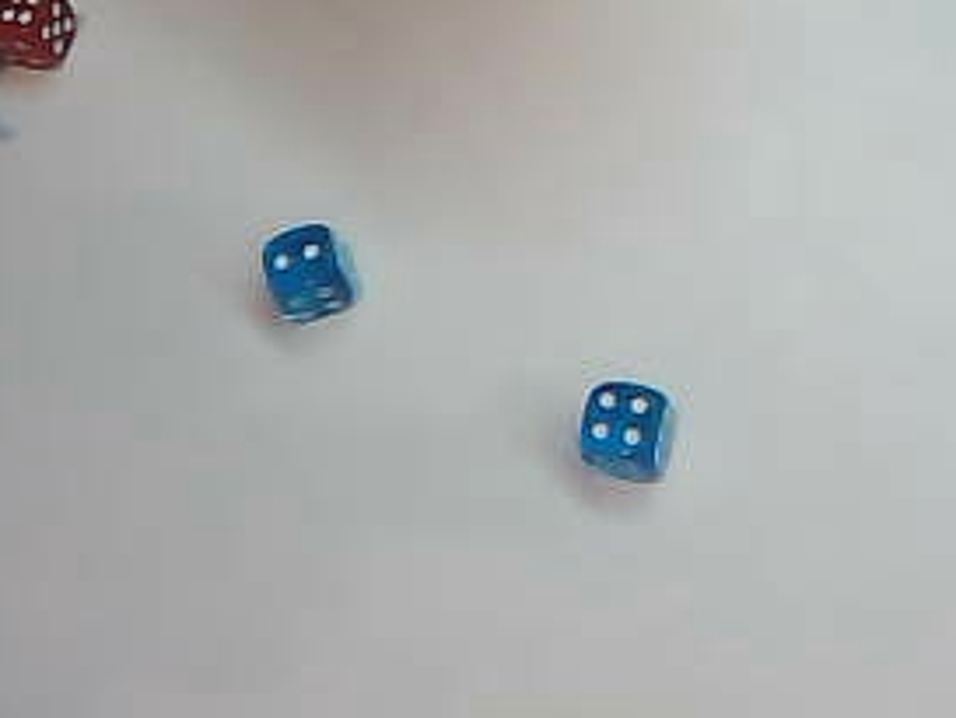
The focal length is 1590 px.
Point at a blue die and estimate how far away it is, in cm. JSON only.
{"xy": [625, 415], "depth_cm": 23.4}
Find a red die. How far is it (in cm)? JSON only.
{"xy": [26, 19], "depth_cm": 28.3}
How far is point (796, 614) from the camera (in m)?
0.229
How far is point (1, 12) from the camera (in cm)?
28.4
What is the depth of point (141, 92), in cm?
28.6
